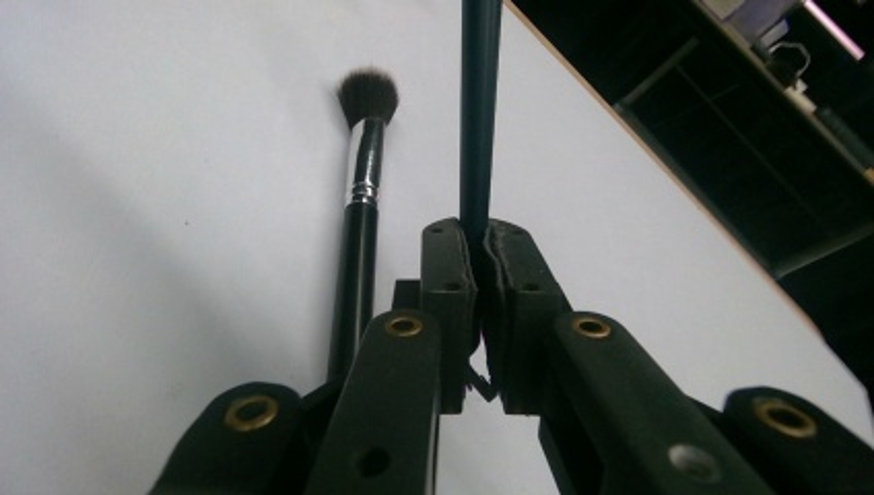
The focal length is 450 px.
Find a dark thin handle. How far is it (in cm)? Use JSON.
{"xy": [353, 300], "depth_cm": 13.2}
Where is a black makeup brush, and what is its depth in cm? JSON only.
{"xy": [367, 91], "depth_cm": 18.6}
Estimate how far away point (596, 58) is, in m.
1.61
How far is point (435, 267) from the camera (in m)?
0.08
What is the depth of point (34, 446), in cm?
8.7
